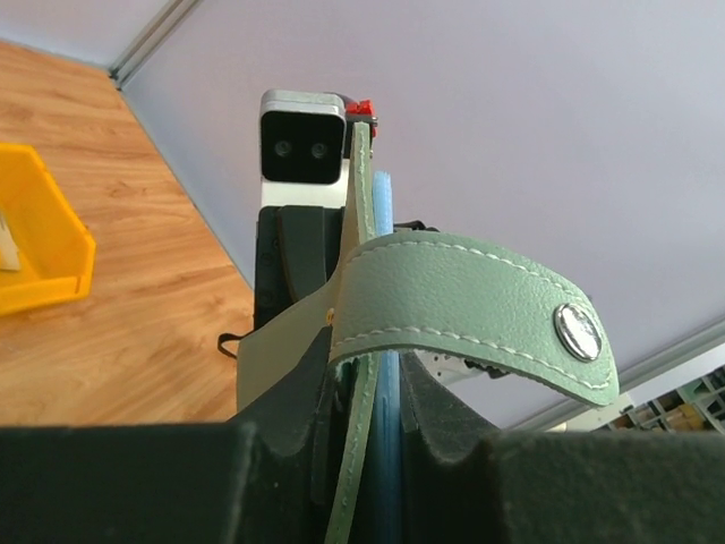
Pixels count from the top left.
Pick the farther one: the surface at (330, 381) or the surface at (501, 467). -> The surface at (330, 381)
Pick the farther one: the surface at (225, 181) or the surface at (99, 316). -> The surface at (225, 181)
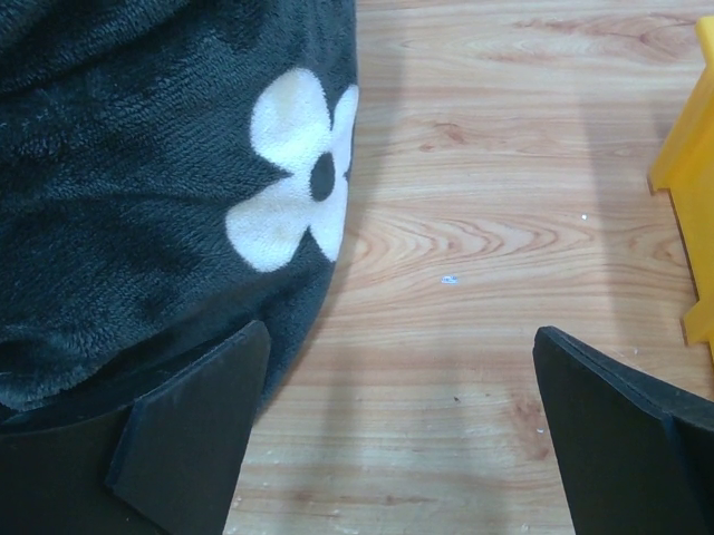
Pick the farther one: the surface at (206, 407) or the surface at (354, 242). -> The surface at (354, 242)
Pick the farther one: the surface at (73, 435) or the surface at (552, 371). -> The surface at (552, 371)
